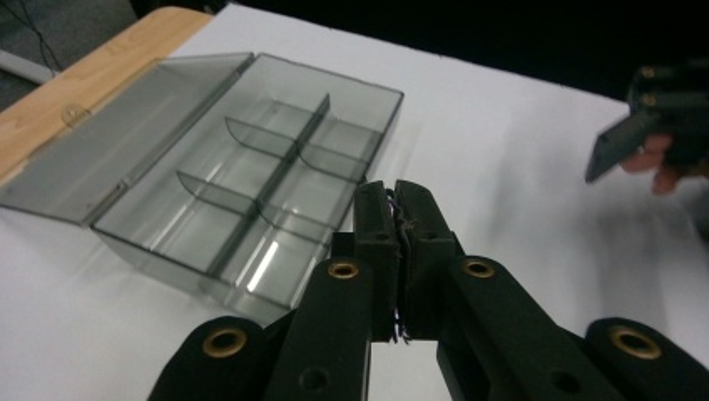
The spot at (29, 294) appears at a camera distance of 8.3 in.
The spot at (440, 69) appears at a camera distance of 14.6 in.
The spot at (457, 102) appears at a camera distance of 13.5 in.
The spot at (654, 117) appears at a camera distance of 7.1 in.
The spot at (335, 311) appears at a camera distance of 2.4 in.
The spot at (340, 181) appears at a camera distance of 10.8 in.
The Euclidean distance from the spot at (335, 311) to the spot at (440, 69) measures 14.1 in.
The depth of the spot at (114, 244) is 7.7 in.
